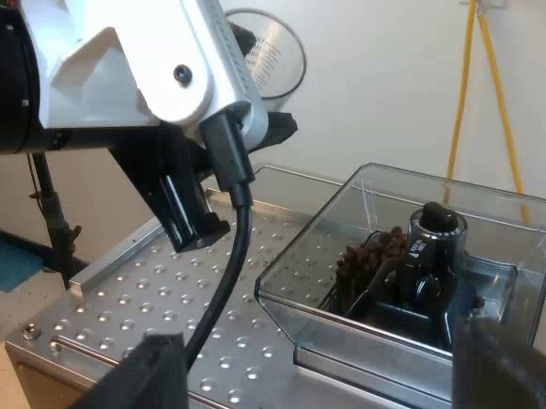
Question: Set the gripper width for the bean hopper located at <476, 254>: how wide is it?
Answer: 5.4 in.

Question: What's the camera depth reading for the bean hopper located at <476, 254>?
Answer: 15.4 in.

